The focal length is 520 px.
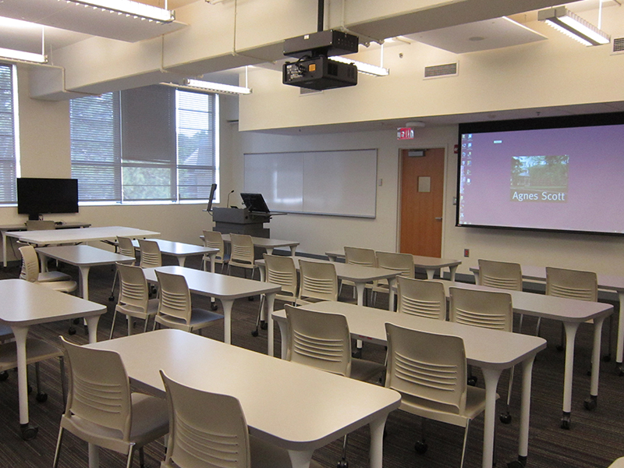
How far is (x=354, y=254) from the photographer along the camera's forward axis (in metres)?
5.88

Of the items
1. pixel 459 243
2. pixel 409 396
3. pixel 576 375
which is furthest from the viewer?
pixel 459 243

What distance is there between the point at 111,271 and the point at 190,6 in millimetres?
4921

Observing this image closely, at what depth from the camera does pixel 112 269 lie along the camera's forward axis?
30.1 feet

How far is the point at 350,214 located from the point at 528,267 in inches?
196

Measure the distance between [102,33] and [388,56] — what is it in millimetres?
3950

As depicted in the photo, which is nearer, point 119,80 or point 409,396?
point 409,396

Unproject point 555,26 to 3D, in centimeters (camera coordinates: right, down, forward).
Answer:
(225, -192, 477)

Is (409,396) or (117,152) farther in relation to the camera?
(117,152)

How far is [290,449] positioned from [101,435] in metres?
1.05

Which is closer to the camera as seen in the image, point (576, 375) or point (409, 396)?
point (409, 396)

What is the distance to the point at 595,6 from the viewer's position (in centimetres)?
603

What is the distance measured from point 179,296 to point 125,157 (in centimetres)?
747

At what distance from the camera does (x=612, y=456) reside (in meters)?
3.11

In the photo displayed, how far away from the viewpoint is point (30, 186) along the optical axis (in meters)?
9.24

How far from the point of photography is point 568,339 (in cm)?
333

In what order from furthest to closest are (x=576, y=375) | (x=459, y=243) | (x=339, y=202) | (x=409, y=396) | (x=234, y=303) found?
(x=339, y=202), (x=459, y=243), (x=234, y=303), (x=576, y=375), (x=409, y=396)

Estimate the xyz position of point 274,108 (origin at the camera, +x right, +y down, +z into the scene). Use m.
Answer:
(-0.67, -2.25, 9.31)

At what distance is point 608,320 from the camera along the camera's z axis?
5.81m

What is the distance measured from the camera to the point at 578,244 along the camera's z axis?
7360mm

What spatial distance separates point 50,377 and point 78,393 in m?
2.21

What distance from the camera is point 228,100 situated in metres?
12.3

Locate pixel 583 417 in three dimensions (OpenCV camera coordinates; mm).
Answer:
(1921, 1302, 3658)
